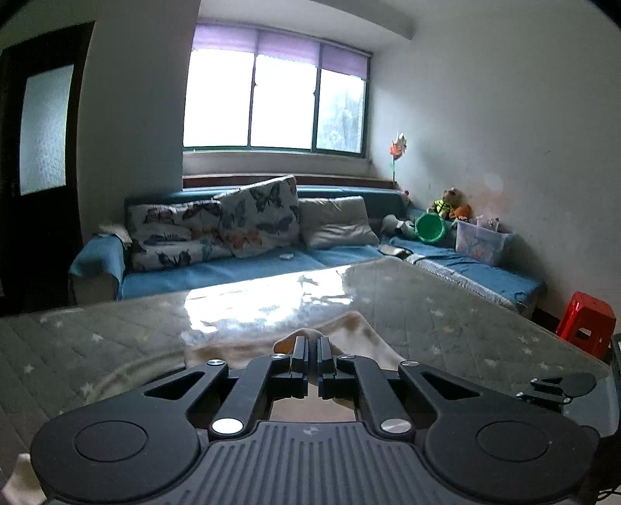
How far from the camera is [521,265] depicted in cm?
169.7

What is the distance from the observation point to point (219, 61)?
2072mm

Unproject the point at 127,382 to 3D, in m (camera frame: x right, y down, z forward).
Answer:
(-0.237, 0.139, 0.295)

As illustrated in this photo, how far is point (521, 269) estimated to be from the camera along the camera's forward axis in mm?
1699

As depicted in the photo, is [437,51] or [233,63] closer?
[437,51]

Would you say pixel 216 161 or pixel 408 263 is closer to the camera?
pixel 408 263

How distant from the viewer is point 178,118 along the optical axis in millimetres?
1581

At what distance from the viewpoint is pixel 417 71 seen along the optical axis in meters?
2.160

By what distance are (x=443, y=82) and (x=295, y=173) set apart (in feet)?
5.510

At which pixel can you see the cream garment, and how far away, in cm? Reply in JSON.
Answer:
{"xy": [365, 338], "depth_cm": 41.0}

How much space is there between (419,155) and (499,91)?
103.8 cm

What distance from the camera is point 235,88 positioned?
7.407ft

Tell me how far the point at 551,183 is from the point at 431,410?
2154 millimetres

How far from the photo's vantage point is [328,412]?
287 millimetres

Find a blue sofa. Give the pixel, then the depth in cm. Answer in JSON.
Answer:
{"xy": [217, 272], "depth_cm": 143.9}

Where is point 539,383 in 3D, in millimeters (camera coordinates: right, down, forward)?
(248, 121, 226)

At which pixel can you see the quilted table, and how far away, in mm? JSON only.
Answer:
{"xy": [466, 310], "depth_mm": 522}

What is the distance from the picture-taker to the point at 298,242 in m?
1.975

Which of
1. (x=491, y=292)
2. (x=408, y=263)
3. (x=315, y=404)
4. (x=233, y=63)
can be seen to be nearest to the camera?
(x=315, y=404)

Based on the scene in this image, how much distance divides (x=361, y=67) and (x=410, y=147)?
1.203 meters
